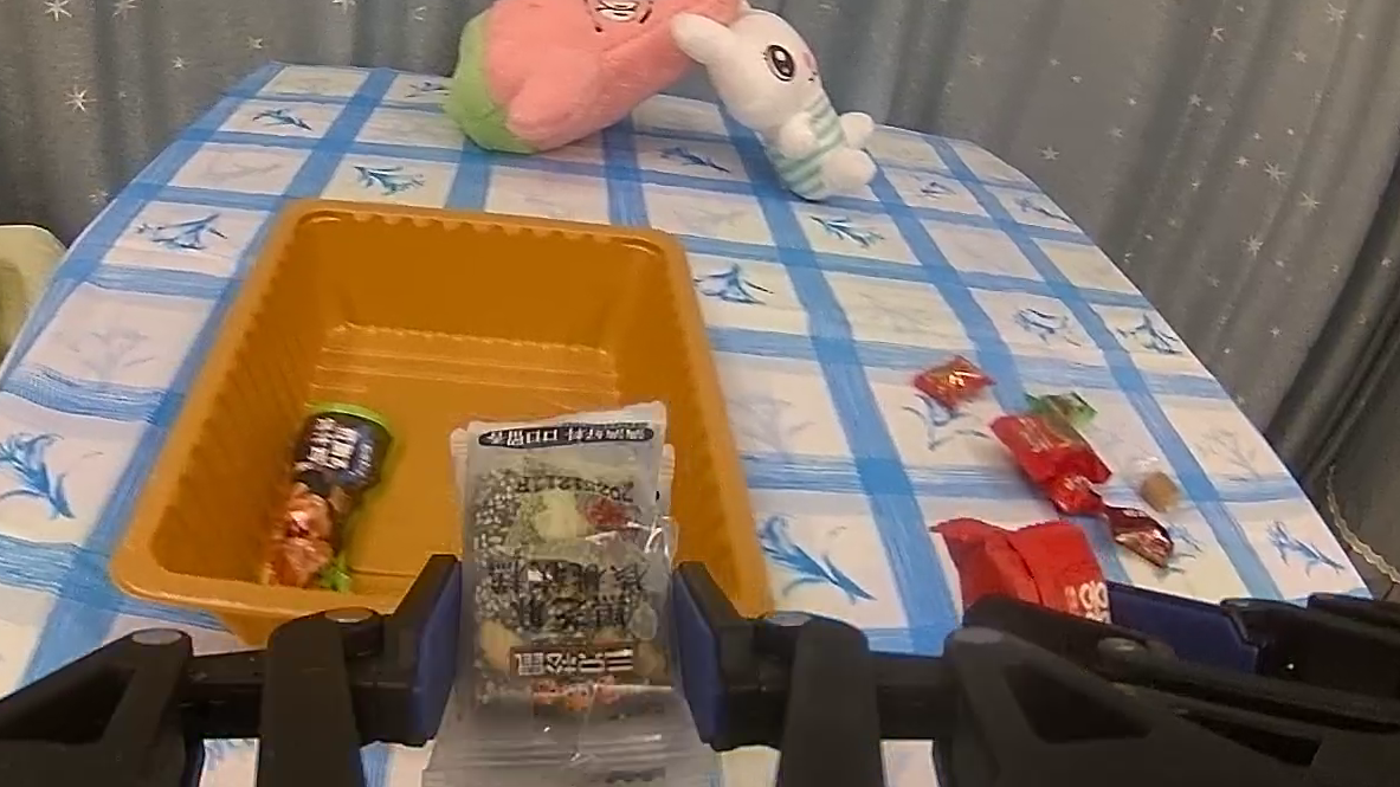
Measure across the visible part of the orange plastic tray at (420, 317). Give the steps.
Actual span ≈ 22.1 cm
Opposite edges: (172, 430), (720, 395)
Apparent span = √((720 − 172)² + (430 − 395)²) = 549 px
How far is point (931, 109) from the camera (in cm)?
95.0
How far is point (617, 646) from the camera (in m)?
0.138
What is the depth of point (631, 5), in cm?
67.2
